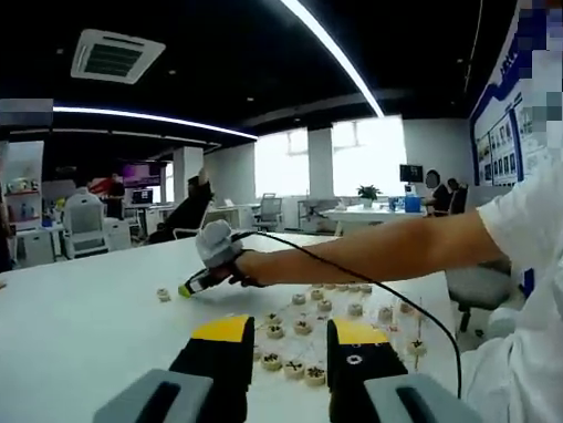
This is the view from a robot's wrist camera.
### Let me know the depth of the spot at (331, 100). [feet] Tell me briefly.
I'd estimate 14.0 ft.

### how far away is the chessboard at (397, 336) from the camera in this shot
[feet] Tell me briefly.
It's about 0.9 ft away.

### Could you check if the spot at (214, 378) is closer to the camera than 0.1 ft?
no

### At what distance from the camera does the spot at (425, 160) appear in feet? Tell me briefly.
The depth is 13.2 ft.

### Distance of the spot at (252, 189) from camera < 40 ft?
yes

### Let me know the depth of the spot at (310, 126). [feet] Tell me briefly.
Estimated at 17.6 ft.

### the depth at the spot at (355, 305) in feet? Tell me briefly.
1.3 ft.

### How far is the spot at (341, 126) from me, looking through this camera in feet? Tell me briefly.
Its depth is about 16.3 ft.

